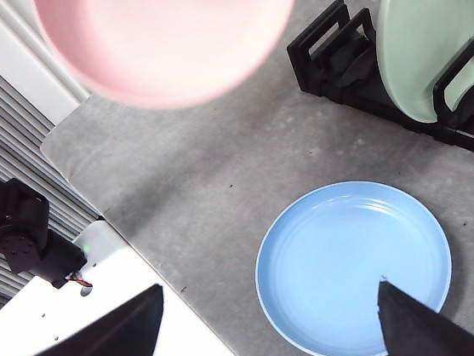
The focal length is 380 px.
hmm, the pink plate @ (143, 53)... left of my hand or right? Left
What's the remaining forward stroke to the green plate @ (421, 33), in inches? 14.0 inches
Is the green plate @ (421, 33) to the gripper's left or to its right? Right
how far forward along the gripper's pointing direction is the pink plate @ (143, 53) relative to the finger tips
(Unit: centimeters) 24.3 centimeters
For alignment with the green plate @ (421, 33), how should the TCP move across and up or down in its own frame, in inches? Right 6.5 inches; up 3.6 inches
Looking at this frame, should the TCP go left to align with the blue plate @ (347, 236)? No
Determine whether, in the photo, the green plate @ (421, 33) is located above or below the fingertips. Above
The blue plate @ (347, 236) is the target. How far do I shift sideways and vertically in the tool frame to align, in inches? Right 3.4 inches; down 4.7 inches
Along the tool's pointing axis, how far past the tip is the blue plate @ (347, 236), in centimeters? 28.6 centimeters
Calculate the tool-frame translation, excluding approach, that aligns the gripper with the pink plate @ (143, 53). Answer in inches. Left 4.2 inches; up 2.8 inches
